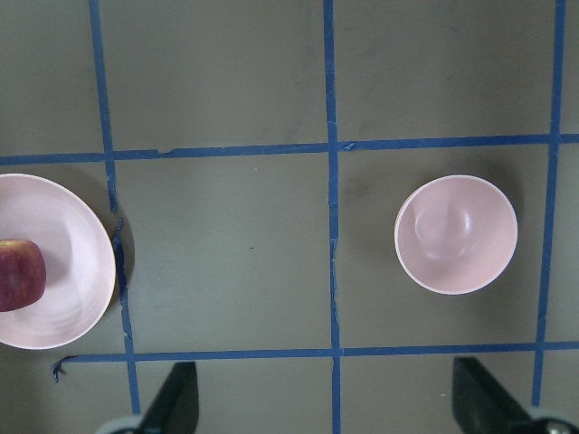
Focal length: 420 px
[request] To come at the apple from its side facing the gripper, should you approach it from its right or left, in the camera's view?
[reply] Right.
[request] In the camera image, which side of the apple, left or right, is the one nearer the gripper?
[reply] Right.
